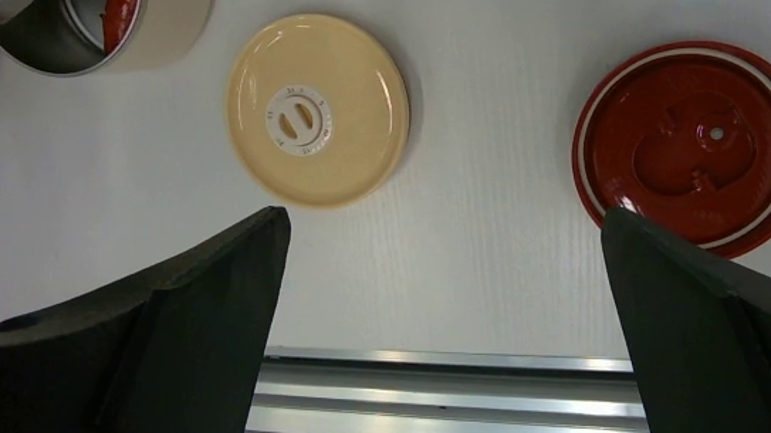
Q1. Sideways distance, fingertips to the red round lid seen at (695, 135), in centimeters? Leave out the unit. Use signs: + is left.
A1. -13.0

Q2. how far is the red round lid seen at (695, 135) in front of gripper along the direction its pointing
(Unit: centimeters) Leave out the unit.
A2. 11.1

